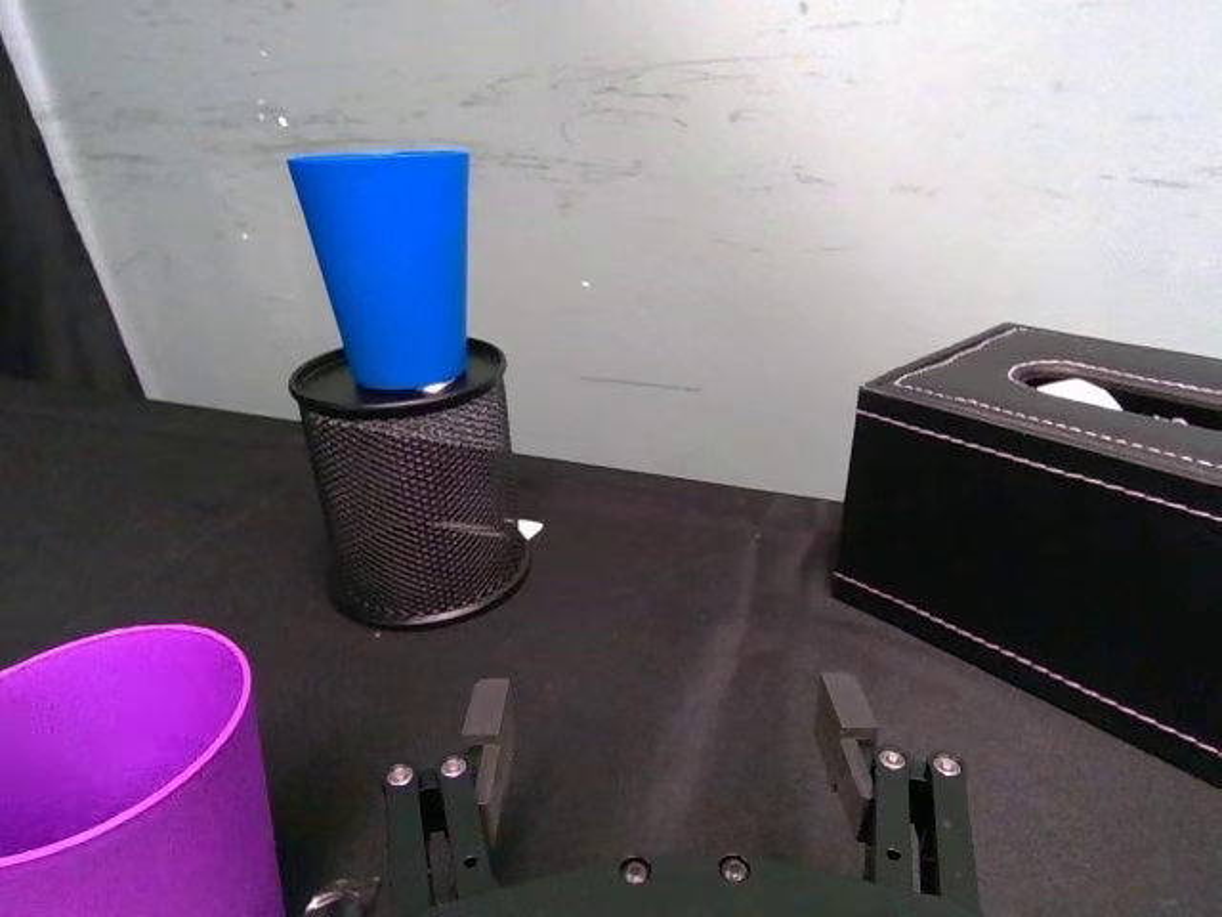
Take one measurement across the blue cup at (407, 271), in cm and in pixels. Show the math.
True span: about 5.2 cm
Edges: (321, 271), (468, 271)
Span in the image = 468 - 321 = 147 px
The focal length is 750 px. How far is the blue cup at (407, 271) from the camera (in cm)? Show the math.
Distance from the camera = focal length * true span / span in the image = 750 * 5.2 / 147 = 26.5 cm
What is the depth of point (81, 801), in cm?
17.6
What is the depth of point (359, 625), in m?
0.31
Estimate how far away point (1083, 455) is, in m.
0.22
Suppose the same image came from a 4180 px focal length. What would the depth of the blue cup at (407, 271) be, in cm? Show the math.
Distance from the camera = focal length * true span / span in the image = 4180 * 5.2 / 147 = 147.9 cm
